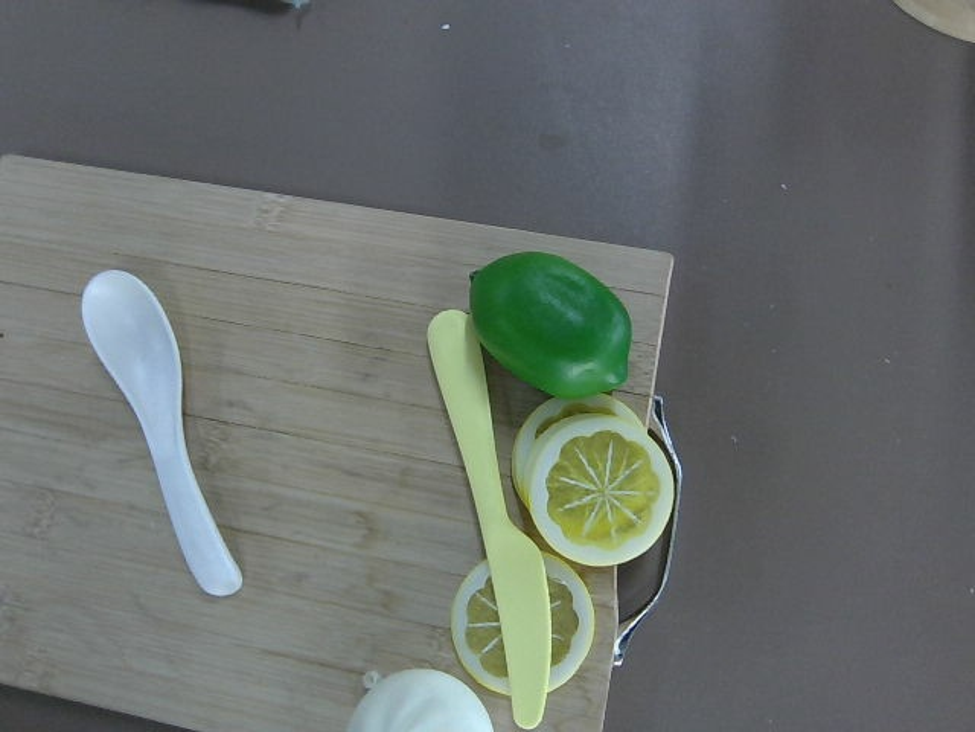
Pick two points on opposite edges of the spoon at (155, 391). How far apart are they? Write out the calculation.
Actual size: about 14.9 cm
Endpoints: (103, 271), (239, 586)
Size in pixels = sqrt((239 - 103)^2 + (586 - 271)^2) = 343 px
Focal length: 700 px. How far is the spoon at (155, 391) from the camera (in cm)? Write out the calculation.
Depth = focal length * actual size / size in pixels = 700 * 14.9 / 343 = 30.4 cm
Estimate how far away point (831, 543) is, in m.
0.303
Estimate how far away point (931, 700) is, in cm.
29.0
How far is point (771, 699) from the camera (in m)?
0.295
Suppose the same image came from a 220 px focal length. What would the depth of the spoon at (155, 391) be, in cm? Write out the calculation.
Depth = focal length * actual size / size in pixels = 220 * 14.9 / 343 = 9.6 cm
